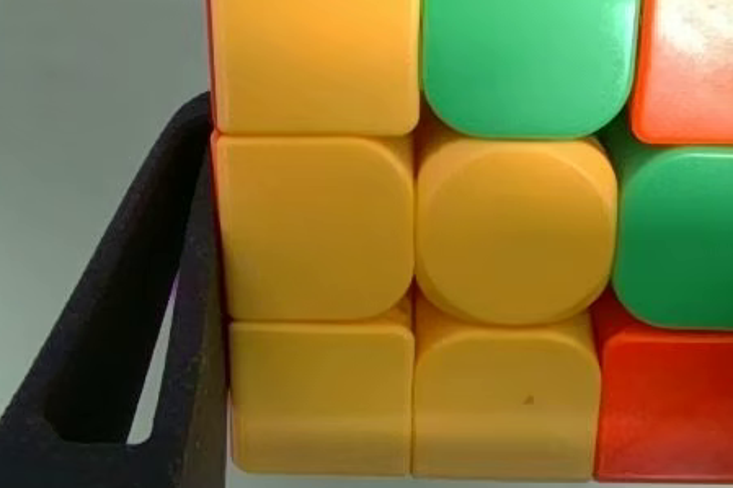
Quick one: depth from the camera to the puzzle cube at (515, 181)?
10.6 centimetres.
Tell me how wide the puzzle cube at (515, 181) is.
2.0 centimetres.
